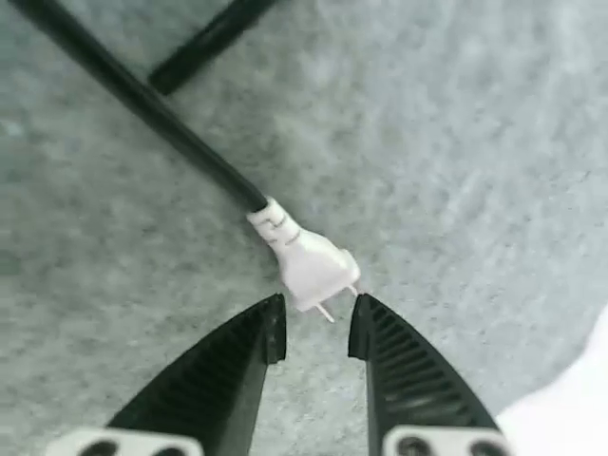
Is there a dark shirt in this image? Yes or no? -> no
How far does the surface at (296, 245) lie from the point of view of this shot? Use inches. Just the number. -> 5.3
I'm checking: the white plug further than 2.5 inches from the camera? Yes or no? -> yes
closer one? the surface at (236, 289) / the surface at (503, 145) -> surface at (236, 289)
